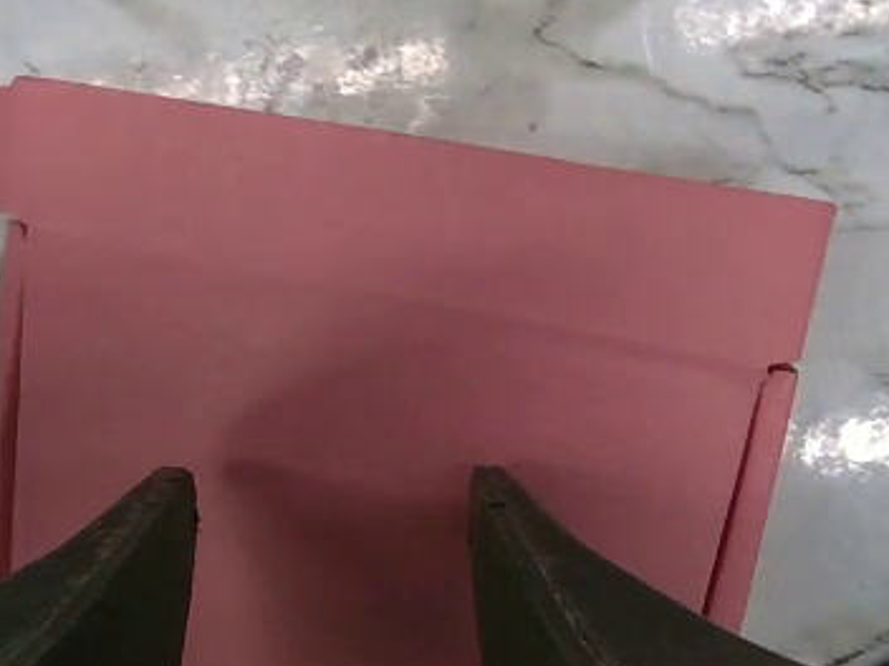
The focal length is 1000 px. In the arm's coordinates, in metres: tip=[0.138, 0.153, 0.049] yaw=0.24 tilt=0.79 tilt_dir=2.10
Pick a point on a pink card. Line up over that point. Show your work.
Pink card: pixel (327, 319)
Where the gripper would land: (345, 481)
Error right in the picture ≈ -0.002 m
Error up in the picture ≈ 0.026 m
Picture right, in the arm's axes = (cos(yaw), sin(yaw)) = (cos(0.24), sin(0.24)) = (0.971, 0.238)
Picture up, in the arm's axes = (-sin(yaw), cos(yaw)) = (-0.238, 0.971)
Move = error right × picture right + error up × picture up = -0.002 × (0.971, 0.238) + 0.026 × (-0.238, 0.971) = (-0.008, 0.025) m
Goal = tip + move = (0.138, 0.153) + (-0.008, 0.025) = (0.130, 0.178) m
Distance to move = √((-0.008)² + 0.025²) = 0.026 m
Already lined up (within 0.02 m)? 0.026 ≥ 0.02, so no
